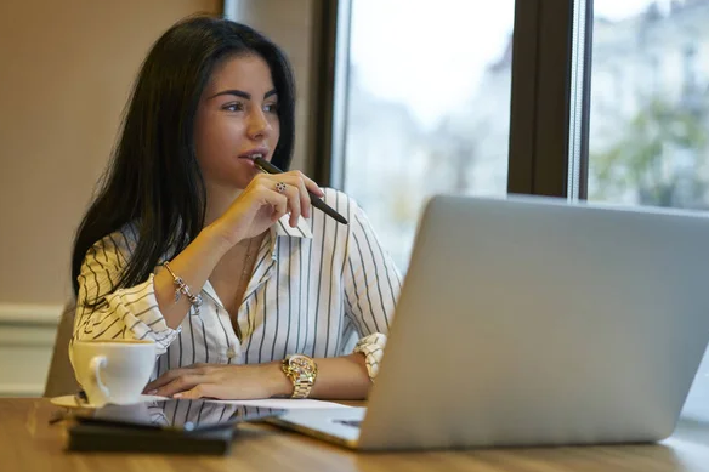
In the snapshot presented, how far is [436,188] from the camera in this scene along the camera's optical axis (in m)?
2.06

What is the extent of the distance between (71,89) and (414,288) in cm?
197

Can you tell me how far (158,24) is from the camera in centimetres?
259

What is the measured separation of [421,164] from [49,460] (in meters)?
1.42

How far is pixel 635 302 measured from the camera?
0.89 meters

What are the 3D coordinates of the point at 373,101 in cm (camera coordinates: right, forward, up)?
(4, 233, 32)

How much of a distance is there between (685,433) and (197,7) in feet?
6.03

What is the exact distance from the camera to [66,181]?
8.35 feet

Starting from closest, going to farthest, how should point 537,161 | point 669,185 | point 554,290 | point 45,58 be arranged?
point 554,290 < point 669,185 < point 537,161 < point 45,58

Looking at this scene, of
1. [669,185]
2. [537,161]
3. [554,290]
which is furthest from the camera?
[537,161]

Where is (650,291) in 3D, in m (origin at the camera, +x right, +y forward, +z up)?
(0.27, 0.89, -0.05)

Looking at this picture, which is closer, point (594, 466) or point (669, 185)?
point (594, 466)

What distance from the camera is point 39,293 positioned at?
2.53m

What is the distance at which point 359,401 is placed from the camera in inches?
54.4

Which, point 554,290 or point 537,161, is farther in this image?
point 537,161

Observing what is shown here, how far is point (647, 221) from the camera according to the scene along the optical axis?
0.85 metres

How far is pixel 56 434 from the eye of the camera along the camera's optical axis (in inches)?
36.4

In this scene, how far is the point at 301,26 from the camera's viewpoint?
8.20ft

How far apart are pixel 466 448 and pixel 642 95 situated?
2.50ft

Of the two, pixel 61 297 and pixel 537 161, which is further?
pixel 61 297

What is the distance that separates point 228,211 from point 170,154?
0.83ft

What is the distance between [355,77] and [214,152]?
830mm

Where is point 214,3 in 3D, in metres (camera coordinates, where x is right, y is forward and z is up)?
(-0.38, 2.65, 0.63)
